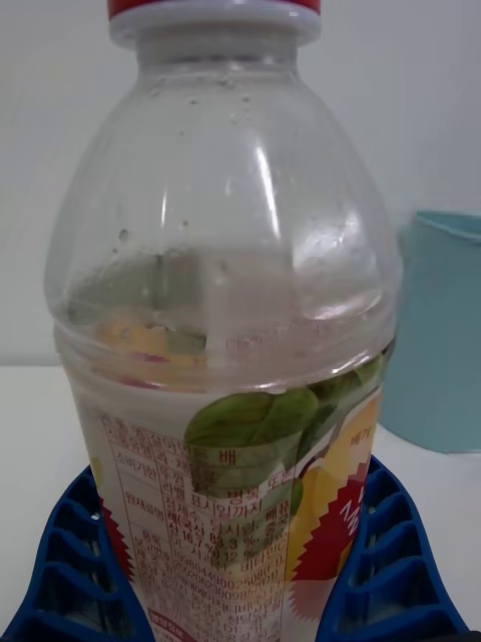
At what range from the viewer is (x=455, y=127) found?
16.61 inches

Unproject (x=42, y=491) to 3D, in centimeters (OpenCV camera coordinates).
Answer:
(-16.1, 13.8, 32.1)

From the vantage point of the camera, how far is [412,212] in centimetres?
45.6

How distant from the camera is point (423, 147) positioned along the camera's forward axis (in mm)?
426

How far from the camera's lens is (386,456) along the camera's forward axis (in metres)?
0.41

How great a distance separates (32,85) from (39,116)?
0.082 ft

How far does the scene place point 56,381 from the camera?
18.09 inches

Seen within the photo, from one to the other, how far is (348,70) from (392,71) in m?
0.05

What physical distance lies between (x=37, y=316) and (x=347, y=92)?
410mm

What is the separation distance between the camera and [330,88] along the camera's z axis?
0.38 meters

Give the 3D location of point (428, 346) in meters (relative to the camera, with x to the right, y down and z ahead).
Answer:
(0.186, 0.023, 0.385)

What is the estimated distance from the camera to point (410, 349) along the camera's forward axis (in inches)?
15.68

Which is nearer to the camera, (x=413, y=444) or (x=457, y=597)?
(x=457, y=597)

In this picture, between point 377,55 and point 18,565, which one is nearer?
point 18,565

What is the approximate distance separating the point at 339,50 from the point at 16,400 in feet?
1.58

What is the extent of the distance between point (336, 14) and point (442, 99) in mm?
142

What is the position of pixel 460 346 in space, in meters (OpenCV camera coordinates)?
(0.209, 0.022, 0.370)

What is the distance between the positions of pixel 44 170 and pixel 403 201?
1.264ft

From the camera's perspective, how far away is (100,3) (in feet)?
1.09

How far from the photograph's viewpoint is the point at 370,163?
1.392 feet

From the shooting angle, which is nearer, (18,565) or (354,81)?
(18,565)
